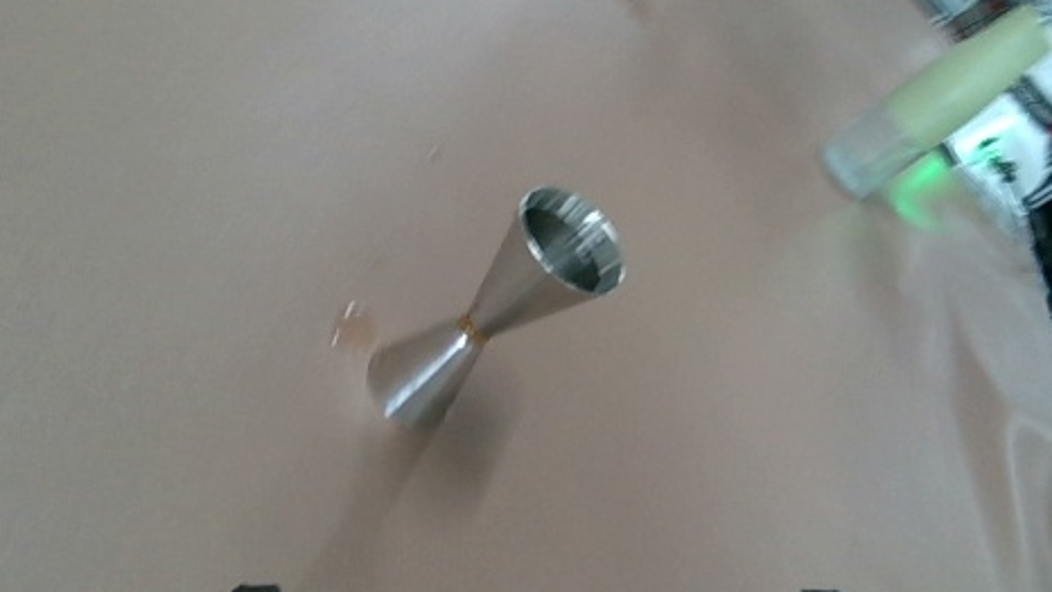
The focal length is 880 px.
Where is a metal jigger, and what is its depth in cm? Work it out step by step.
Location: (407, 367)
Endpoints: (372, 394), (604, 215)
Size in the image = sqrt((604 - 372)**2 + (394 - 215)**2) = 293 px
Real size ~ 12.5 cm
Depth = focal length * real size / size in the image = 880 * 12.5 / 293 = 37.5 cm
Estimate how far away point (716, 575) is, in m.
0.453
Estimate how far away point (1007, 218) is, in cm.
127.5
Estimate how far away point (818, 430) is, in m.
0.600
